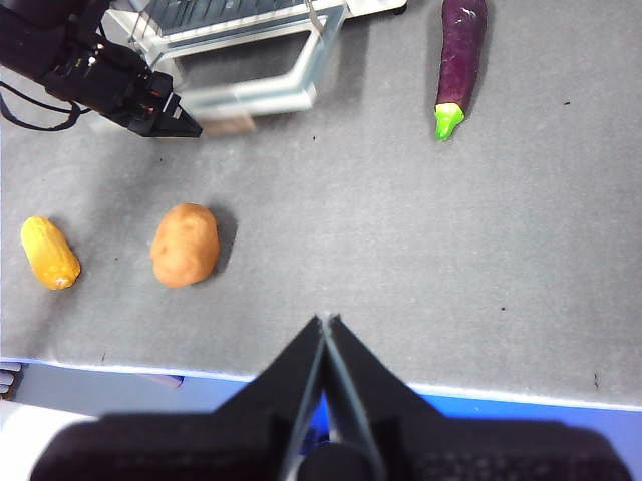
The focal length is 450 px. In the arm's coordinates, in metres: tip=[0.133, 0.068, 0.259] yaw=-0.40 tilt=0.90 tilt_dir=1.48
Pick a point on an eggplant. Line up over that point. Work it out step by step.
Eggplant: at (462, 15)
Where the gripper would land: (445, 415)
Error right in the image: about 0.062 m
Error up in the image: about 0.350 m
Image right, in the arm's axes = (cos(yaw), sin(yaw)) = (cos(-0.40), sin(-0.40)) = (0.921, -0.389)
Image up, in the arm's axes = (-sin(yaw), cos(yaw)) = (0.389, 0.921)
Move = error right * image right + error up * image up = 0.062 * (0.921, -0.389) + 0.350 * (0.389, 0.921) = (0.193, 0.298) m
Goal = tip + move = (0.133, 0.068) + (0.193, 0.298) = (0.326, 0.366) m
Length of the move = sqrt(0.193^2 + 0.298^2) = 0.355 m
Already lined up (within 0.02 m)? 0.355 >= 0.02, so no
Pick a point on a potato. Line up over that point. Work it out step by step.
Potato: at (186, 248)
Where the gripper would land: (445, 415)
Error right in the image: about -0.225 m
Error up in the image: about 0.154 m
Image right, in the arm's axes = (cos(yaw), sin(yaw)) = (cos(-0.40), sin(-0.40)) = (0.921, -0.389)
Image up, in the arm's axes = (-sin(yaw), cos(yaw)) = (0.389, 0.921)
Move = error right * image right + error up * image up = -0.225 * (0.921, -0.389) + 0.154 * (0.389, 0.921) = (-0.147, 0.229) m
Goal = tip + move = (0.133, 0.068) + (-0.147, 0.229) = (-0.014, 0.297) m
Length of the move = sqrt((-0.147)^2 + 0.229^2) = 0.272 m
Already lined up (within 0.02 m)? 0.272 >= 0.02, so no
